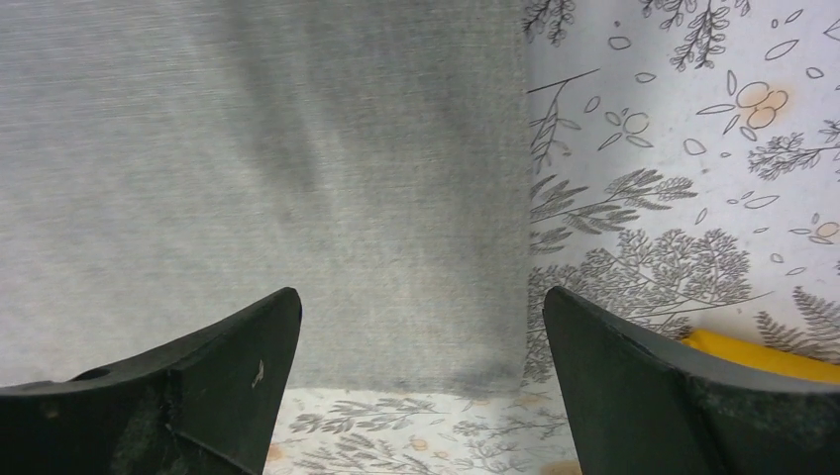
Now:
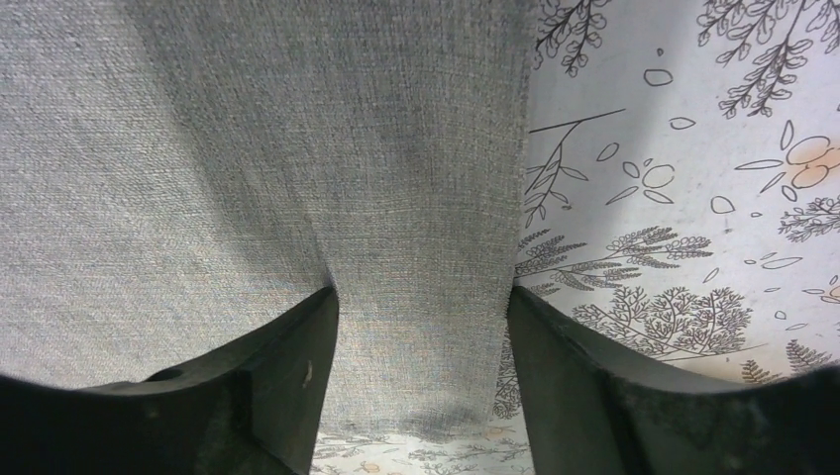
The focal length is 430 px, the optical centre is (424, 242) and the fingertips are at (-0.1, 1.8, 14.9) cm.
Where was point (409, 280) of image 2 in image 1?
[448, 224]
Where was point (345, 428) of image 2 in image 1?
[396, 386]
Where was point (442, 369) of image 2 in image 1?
[479, 319]
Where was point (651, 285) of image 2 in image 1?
[650, 227]
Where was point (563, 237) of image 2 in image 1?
[568, 182]
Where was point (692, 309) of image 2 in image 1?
[693, 252]
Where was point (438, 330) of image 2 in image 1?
[473, 275]
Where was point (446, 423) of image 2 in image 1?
[485, 379]
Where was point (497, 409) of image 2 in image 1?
[532, 369]
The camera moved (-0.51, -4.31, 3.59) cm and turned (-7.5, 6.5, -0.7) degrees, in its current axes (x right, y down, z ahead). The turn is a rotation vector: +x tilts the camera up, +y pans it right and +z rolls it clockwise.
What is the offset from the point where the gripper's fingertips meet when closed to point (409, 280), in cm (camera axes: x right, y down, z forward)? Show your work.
Same point in image 1: (448, 224)
Lens distortion: small
Without the rotation = (448, 224) rotated by (7.5, -6.5, 0.7) degrees = (400, 167)
Disparity in y = 167 - 280 = -113 px
Pixels from centre = 167 - 242 = -75 px
Depth = (focal length · move down - pixels from centre · move ahead) / disparity = (430 · (-4.31) - (-75) · 3.59) / (-113) = (-1853.3 - (-269.25)) / (-113) = -1584.05 / (-113) = 14.0 cm
Right of the camera = (x - centre x) · depth / focal length = (409 - 424) · 14.0 / 430 = -0.5 cm
Down from the camera = (y - centre y) · depth / focal length = (280 - 242) · 14.0 / 430 = 1.2 cm
Offset = (right, down, depth) - fingertips = (-0.5, 1.2, 14.0) - (-0.1, 1.8, 14.9) = (-0.4, -0.6, -0.9) cm
Between the fingers? maybe
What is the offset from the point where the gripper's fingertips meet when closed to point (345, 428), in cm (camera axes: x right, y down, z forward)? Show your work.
Same point in image 1: (396, 386)
Lens distortion: small
Without the rotation = (396, 386) rotated by (7.5, -6.5, 0.7) degrees = (347, 327)
Disparity in y = 327 - 428 = -101 px
Pixels from centre = 327 - 242 = 85 px
Depth = (focal length · move down - pixels from centre · move ahead) / disparity = (430 · (-4.31) - 85 · 3.59) / (-101) = (-1853.3 - 305.15) / (-101) = -2158.45 / (-101) = 21.4 cm
Right of the camera ≈ -4.0 cm
Down from the camera ≈ 9.4 cm
Offset = (right, down, depth) - fingertips = (-4.0, 9.4, 21.4) - (-0.1, 1.8, 14.9) = (-3.9, 7.6, 6.5) cm
Between the fingers? no
